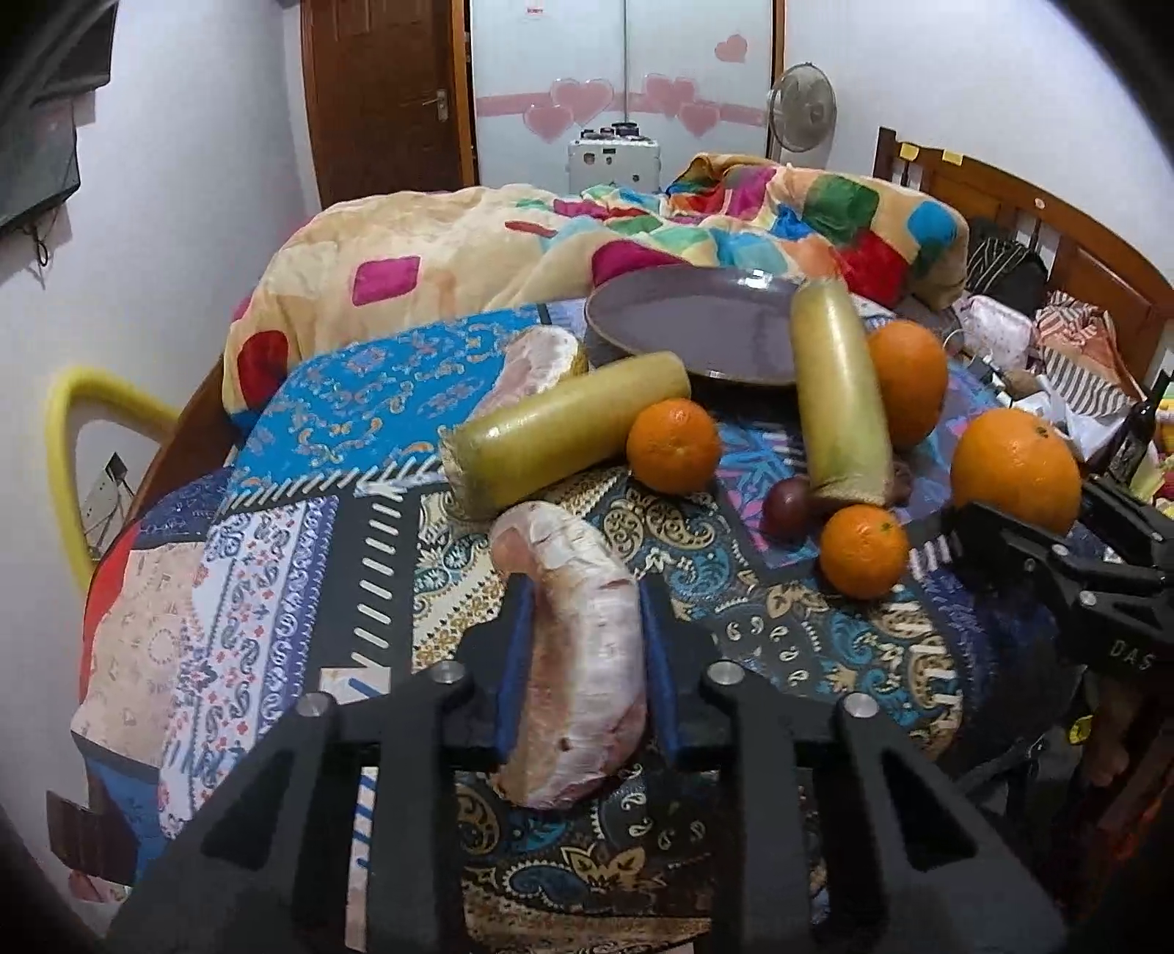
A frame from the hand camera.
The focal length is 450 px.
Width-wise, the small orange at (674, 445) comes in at 0.03 metres.
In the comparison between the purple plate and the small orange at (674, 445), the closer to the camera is the small orange.
